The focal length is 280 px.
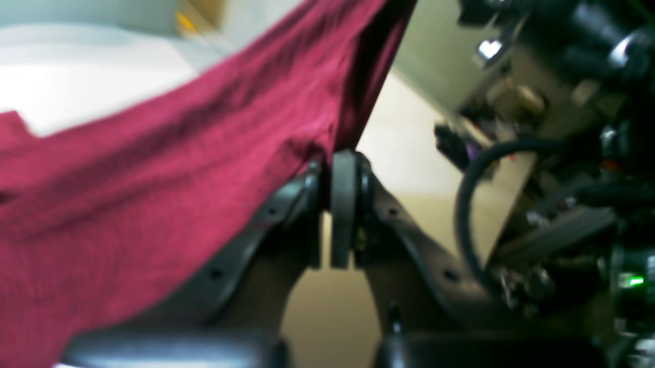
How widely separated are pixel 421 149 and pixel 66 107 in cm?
62.4

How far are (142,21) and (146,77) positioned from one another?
187mm

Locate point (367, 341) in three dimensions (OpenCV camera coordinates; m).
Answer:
(0.036, 0.165, 0.295)

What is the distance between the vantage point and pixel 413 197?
0.510 m

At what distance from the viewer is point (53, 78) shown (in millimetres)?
349

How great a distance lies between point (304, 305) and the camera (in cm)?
29.3

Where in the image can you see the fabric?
(154,178)

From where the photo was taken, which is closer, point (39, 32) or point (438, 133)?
point (39, 32)

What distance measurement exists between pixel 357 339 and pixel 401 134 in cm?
49.3

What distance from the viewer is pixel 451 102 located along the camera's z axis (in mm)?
995

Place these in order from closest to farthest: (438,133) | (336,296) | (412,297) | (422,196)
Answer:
1. (412,297)
2. (336,296)
3. (422,196)
4. (438,133)

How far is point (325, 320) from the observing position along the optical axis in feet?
0.958

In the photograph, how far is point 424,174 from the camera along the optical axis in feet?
1.918

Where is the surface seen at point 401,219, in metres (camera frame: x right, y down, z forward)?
(0.020, 0.009, 0.082)

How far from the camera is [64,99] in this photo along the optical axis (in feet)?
1.099

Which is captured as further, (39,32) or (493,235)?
(493,235)

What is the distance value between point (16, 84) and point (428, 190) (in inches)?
24.40

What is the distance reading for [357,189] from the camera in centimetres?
10.2
